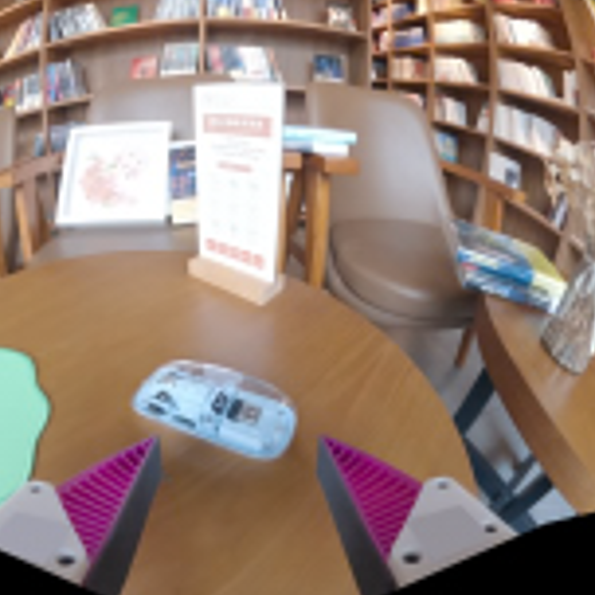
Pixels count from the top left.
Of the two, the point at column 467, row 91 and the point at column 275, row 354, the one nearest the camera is the point at column 275, row 354.
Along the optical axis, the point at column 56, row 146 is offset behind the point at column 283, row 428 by one hundred twenty centimetres.
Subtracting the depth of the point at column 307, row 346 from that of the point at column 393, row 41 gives two hundred thirty-five centimetres.
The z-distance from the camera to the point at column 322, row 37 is one hundred fifty-six centimetres.
